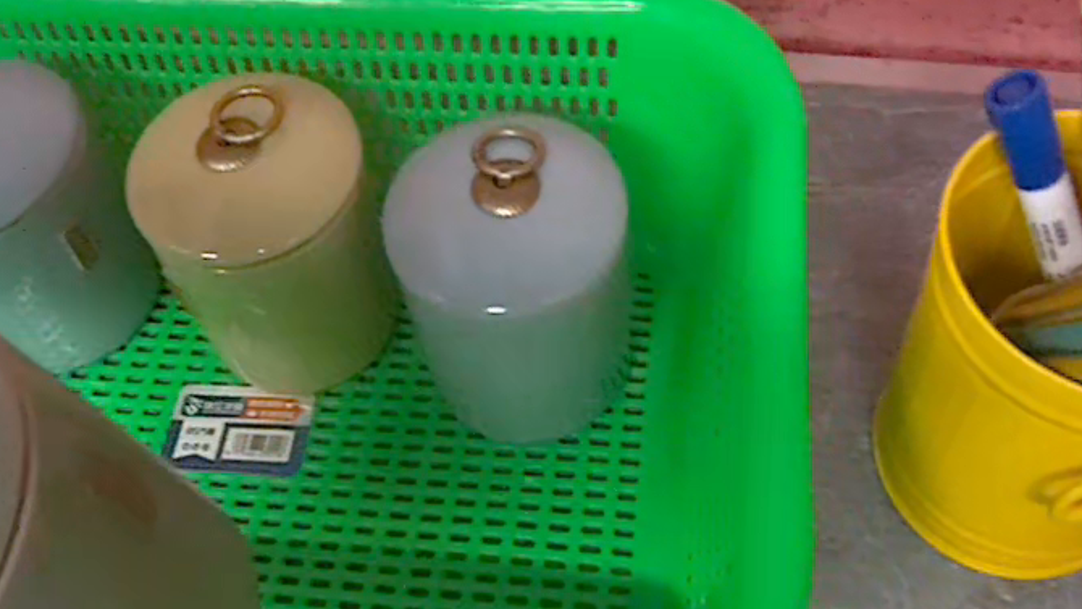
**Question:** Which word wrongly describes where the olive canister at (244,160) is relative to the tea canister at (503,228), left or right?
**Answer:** right

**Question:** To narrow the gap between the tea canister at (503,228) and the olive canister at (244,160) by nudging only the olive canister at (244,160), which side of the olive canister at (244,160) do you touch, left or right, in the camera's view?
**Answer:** left

